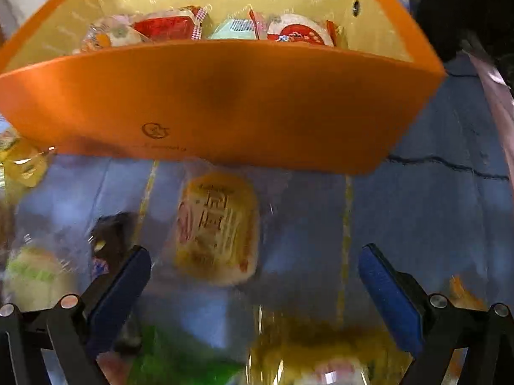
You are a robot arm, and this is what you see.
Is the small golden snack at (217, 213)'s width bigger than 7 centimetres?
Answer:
no
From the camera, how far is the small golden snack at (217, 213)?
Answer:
around 14.9 centimetres
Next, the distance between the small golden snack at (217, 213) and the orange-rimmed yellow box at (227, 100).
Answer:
around 6.4 centimetres
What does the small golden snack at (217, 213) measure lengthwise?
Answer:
around 7.0 centimetres
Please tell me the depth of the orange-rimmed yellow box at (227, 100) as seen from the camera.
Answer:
around 13.5 centimetres
